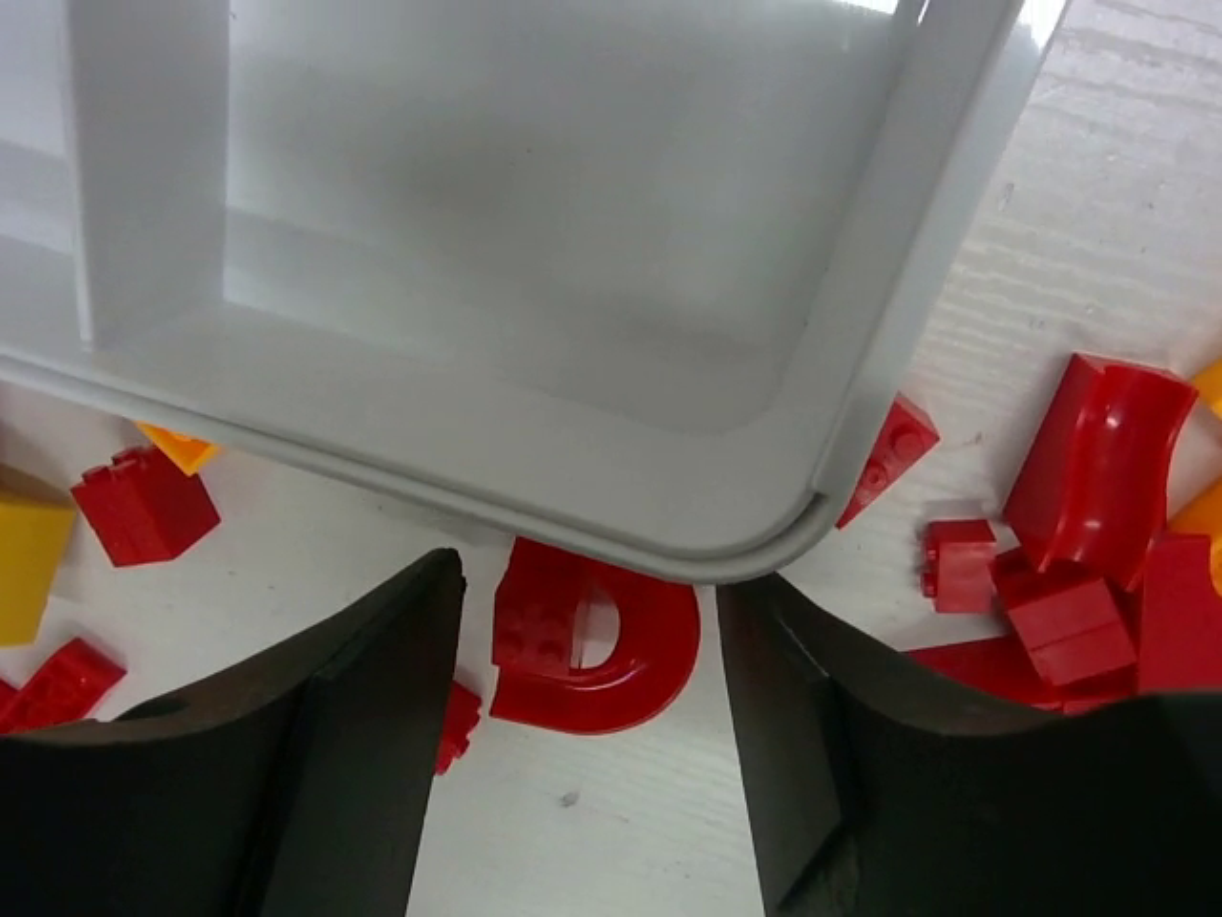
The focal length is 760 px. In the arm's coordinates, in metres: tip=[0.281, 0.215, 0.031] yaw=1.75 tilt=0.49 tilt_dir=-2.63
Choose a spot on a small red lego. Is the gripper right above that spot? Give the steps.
Small red lego: at (146, 511)
Spot straight below the gripper: (588, 561)
Offset right in the picture ≈ -0.089 m
Offset up in the picture ≈ 0.010 m
Picture right, in the arm's axes = (cos(yaw), sin(yaw)) = (cos(1.75), sin(1.75)) = (-0.178, 0.984)
Picture up, in the arm's axes = (-sin(yaw), cos(yaw)) = (-0.984, -0.178)
Move = offset right × picture right + offset up × picture up = -0.089 × (-0.178, 0.984) + 0.010 × (-0.984, -0.178) = (0.006, -0.089) m
New position = tip + move = (0.281, 0.215) + (0.006, -0.089) = (0.287, 0.126) m
Length of the move = √(0.006² + (-0.089)²) = 0.089 m
Lined up (within 0.02 m)? 0.089 ≥ 0.02, so no
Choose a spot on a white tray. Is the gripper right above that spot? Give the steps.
White tray: at (566, 272)
Spot straight below the gripper: (588, 561)
Offset right in the picture ≈ -0.002 m
Offset up in the picture ≈ 0.056 m
Picture right, in the arm's axes = (cos(yaw), sin(yaw)) = (cos(1.75), sin(1.75)) = (-0.178, 0.984)
Picture up, in the arm's axes = (-sin(yaw), cos(yaw)) = (-0.984, -0.178)
Move = offset right × picture right + offset up × picture up = -0.002 × (-0.178, 0.984) + 0.056 × (-0.984, -0.178) = (-0.055, -0.012) m
New position = tip + move = (0.281, 0.215) + (-0.055, -0.012) = (0.226, 0.203) m
Length of the move = √((-0.055)² + (-0.012)²) = 0.056 m
Lined up (within 0.02 m)? 0.056 ≥ 0.02, so no
